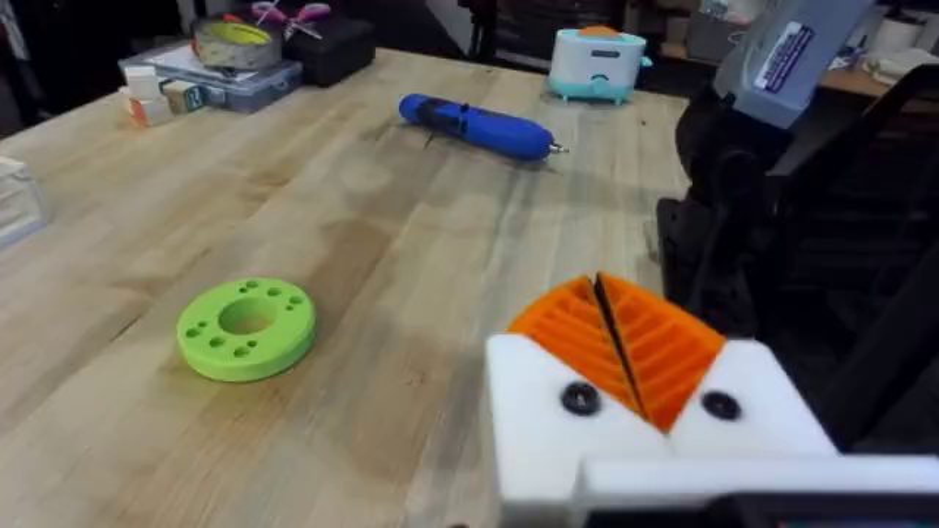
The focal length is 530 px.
[INFO] est. length of the blue screwdriver at pixel x=477, y=126: 8 in
